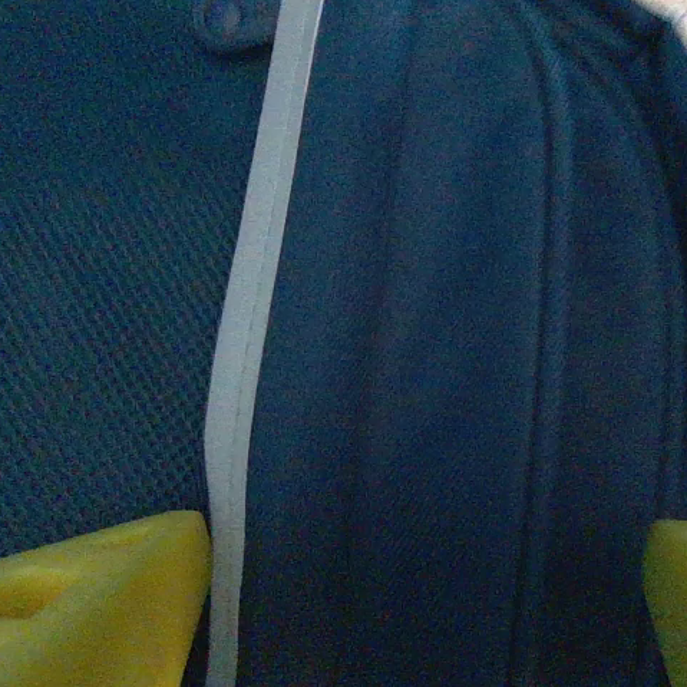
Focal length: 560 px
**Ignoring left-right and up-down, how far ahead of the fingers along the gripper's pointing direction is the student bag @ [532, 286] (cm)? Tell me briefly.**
Roughly 3cm ahead of the tips.

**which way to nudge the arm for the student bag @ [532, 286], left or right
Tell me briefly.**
I'm going with right.

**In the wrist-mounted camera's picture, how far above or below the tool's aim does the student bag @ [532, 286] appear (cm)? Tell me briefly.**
Target offset 4cm up.

